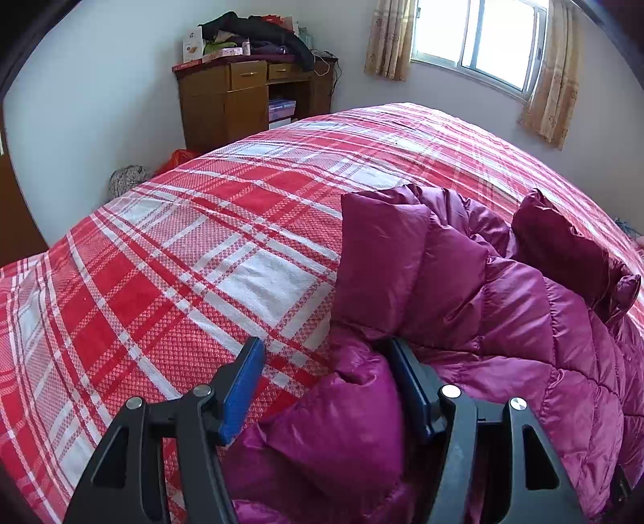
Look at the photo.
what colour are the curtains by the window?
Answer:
beige / tan
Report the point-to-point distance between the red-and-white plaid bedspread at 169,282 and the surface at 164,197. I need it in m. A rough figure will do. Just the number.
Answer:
0.12
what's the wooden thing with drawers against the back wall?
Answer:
a desk
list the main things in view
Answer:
A puffy purple jacket on a plaid-covered bed, a cluttered wooden desk, a window with curtains, and black gripper fingers, one with a blue pad showing.
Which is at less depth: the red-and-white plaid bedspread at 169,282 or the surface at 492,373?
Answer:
surface at 492,373
